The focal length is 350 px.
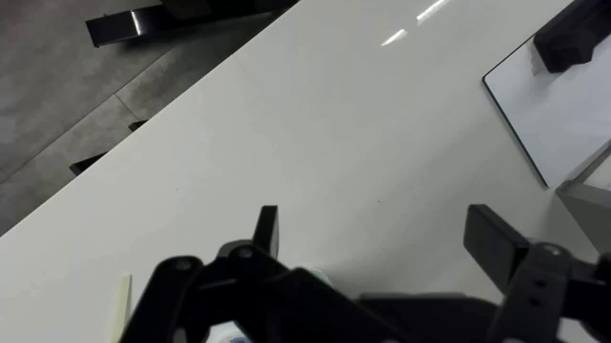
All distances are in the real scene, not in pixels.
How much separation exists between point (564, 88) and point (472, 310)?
20.37 inches

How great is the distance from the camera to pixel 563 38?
16.84 inches

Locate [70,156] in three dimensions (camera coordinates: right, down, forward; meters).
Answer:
(-0.830, -0.062, 1.226)

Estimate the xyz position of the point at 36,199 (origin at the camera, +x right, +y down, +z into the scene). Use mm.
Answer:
(-958, 91, 1239)

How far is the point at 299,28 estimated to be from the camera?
0.41 meters

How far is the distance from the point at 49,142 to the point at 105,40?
482 mm

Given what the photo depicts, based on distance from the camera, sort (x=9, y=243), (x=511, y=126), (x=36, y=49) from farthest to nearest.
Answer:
1. (x=36, y=49)
2. (x=511, y=126)
3. (x=9, y=243)

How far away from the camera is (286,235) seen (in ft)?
1.52

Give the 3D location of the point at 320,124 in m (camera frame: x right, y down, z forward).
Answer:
(0.015, -0.062, 0.438)

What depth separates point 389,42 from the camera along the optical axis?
42.9 cm

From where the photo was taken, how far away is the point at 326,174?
45.4cm

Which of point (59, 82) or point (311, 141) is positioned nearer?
point (311, 141)

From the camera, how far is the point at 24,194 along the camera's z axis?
1.23 m

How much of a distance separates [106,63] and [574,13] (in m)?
1.26

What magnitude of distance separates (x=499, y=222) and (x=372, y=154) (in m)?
0.33

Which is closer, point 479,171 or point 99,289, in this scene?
point 99,289

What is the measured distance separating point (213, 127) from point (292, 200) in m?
0.13

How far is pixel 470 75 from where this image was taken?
0.45m

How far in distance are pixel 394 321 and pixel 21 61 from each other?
147.5cm

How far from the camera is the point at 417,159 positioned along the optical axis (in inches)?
18.46

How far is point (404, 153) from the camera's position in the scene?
464 millimetres

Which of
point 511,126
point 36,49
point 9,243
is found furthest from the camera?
point 36,49

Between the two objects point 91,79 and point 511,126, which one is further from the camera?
point 91,79
